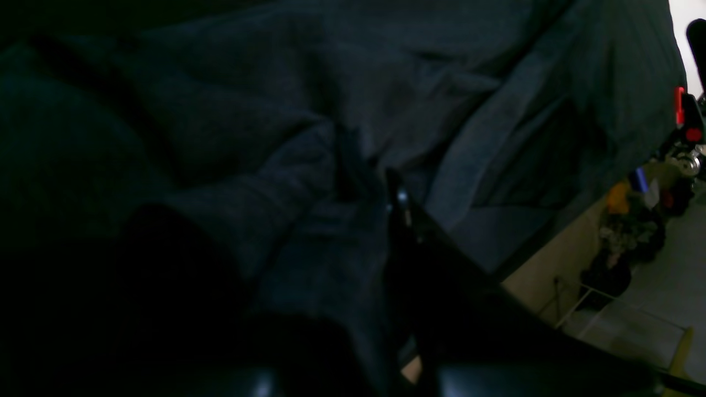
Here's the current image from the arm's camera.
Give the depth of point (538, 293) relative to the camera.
approximately 74.6 inches

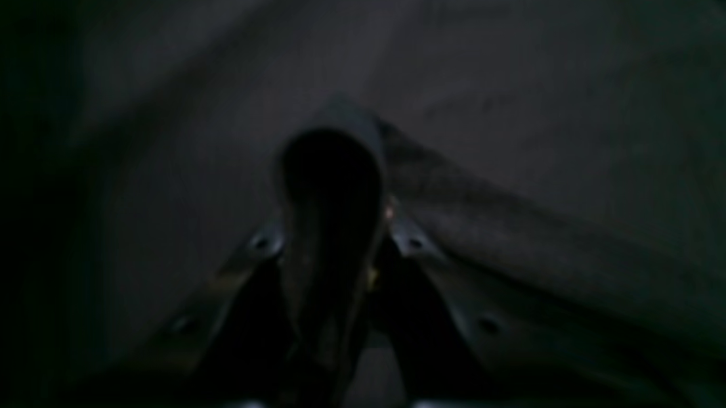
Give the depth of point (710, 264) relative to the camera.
approximately 10.6 inches

